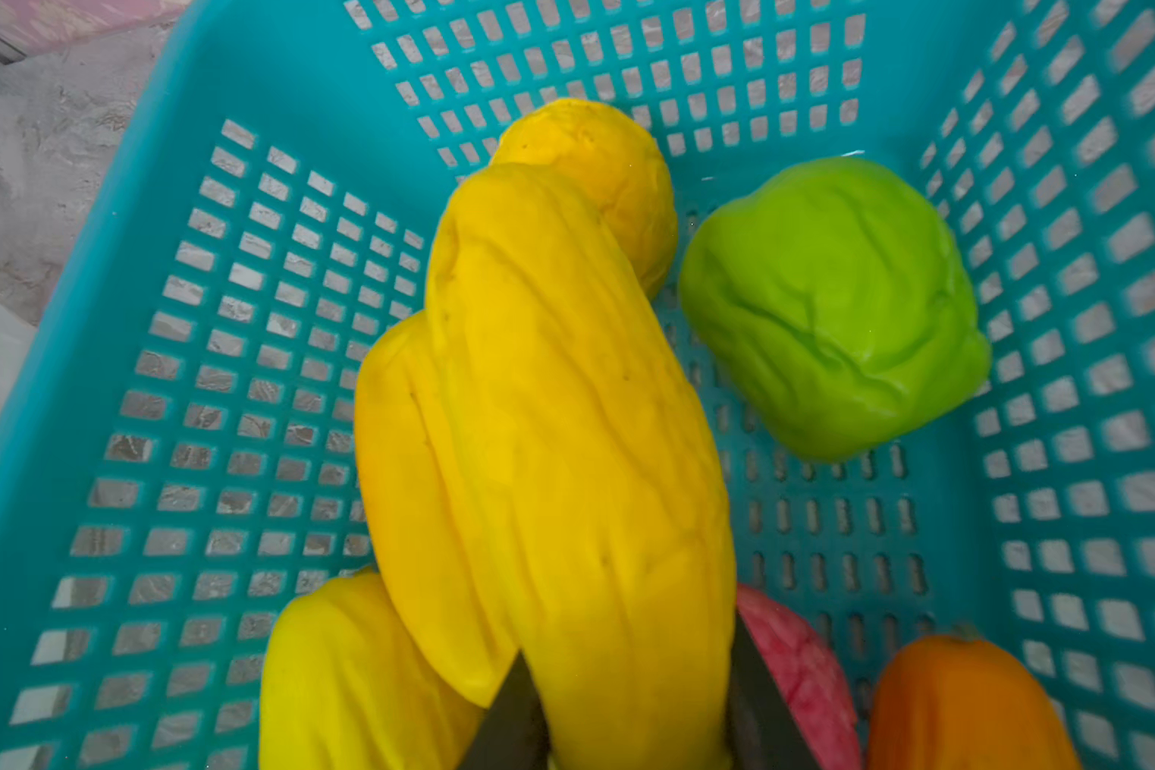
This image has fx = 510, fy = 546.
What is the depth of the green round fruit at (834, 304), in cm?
11.6
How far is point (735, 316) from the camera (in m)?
0.130
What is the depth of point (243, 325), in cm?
15.8
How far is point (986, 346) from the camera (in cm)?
12.2
